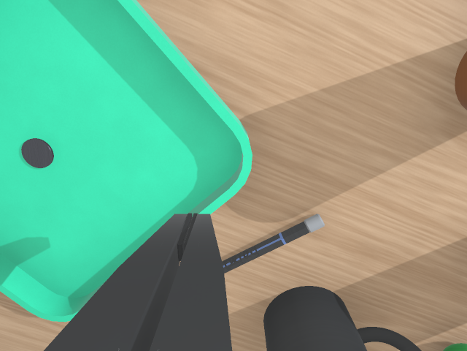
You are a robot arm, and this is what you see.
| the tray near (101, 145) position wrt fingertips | left 3 inches; up 1 inch; forward 3 inches |
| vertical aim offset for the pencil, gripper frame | down 2 inches |
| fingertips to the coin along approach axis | 3 inches |
